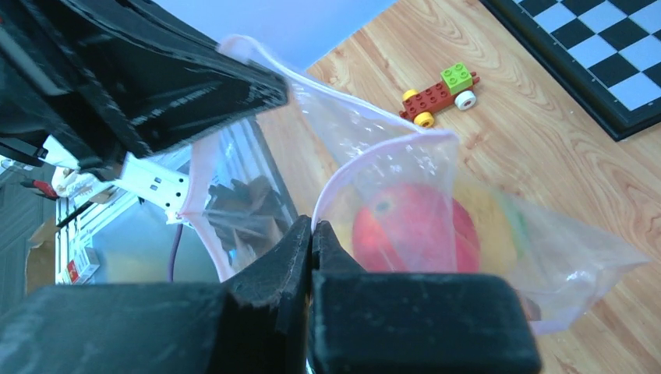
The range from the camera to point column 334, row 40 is 69.3 cm.
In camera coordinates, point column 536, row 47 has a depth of 45.5 cm.
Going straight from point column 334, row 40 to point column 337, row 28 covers 2.5 cm.
